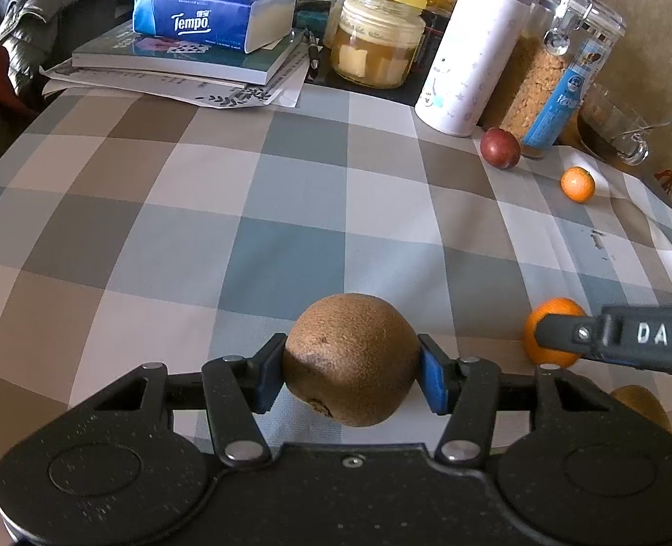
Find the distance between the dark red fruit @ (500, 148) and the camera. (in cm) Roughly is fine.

29 centimeters

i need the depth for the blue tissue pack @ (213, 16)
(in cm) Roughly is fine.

28 centimeters

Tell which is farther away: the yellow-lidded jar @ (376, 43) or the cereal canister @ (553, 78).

The yellow-lidded jar

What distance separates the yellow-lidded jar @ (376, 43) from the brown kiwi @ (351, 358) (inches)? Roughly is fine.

12 inches

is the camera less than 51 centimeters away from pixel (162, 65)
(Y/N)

Y

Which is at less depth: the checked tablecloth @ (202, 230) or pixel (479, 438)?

Pixel (479, 438)

